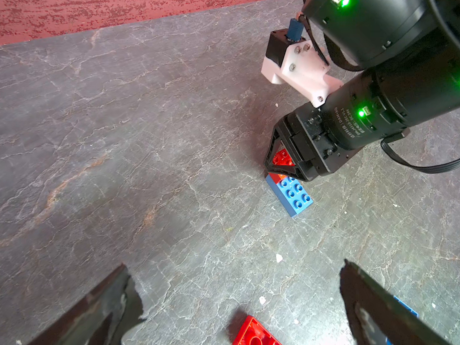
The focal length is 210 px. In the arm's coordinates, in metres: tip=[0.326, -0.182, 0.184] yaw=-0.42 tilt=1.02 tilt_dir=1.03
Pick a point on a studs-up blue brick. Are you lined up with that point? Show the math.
Studs-up blue brick: at (290, 191)
Going straight down, the gripper lands at: (207, 284)
Offset right in the picture ≈ 0.104 m
Offset up in the picture ≈ 0.102 m
Picture right, in the arm's axes = (cos(yaw), sin(yaw)) = (cos(-0.42), sin(-0.42)) = (0.913, -0.408)
Picture up, in the arm's axes = (-sin(yaw), cos(yaw)) = (0.408, 0.913)
Move = offset right * picture right + offset up * picture up = 0.104 * (0.913, -0.408) + 0.102 * (0.408, 0.913) = (0.137, 0.051) m
Goal = tip + move = (0.326, -0.182) + (0.137, 0.051) = (0.463, -0.131) m
Distance to move = sqrt(0.137^2 + 0.051^2) = 0.146 m
Lined up (within 0.02 m)? 0.146 >= 0.02, so no
